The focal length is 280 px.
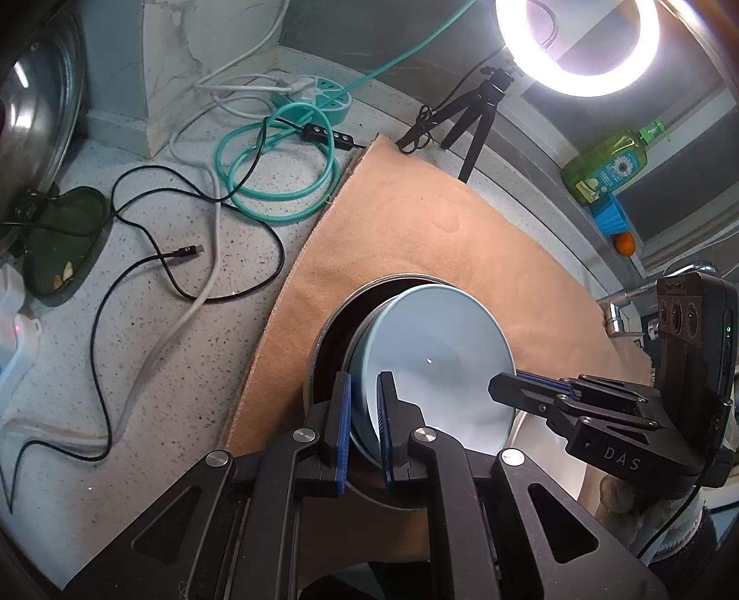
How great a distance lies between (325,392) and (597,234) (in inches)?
25.89

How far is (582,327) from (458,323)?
14.68 inches

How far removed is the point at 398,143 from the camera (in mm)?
330

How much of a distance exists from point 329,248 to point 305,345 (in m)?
0.08

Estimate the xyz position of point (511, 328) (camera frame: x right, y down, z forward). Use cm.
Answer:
(16.8, 2.6, 29.3)

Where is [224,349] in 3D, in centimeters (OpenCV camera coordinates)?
(-11.5, 3.5, 21.1)

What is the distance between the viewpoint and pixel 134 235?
0.20m

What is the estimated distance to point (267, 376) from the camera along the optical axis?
7.23 inches

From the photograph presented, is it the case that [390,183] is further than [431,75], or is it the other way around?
[431,75]

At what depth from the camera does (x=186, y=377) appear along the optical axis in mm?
191

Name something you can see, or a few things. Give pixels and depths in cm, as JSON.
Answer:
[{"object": "bench", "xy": [161, 323], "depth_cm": 19.4}]

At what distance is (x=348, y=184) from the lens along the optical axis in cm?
25.5

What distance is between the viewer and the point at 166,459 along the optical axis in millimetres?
160

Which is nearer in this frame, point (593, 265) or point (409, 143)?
point (409, 143)

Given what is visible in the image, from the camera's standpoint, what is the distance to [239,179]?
0.26 metres

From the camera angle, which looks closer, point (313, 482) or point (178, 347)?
point (313, 482)

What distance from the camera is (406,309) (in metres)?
0.15

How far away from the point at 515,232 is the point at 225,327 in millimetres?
389
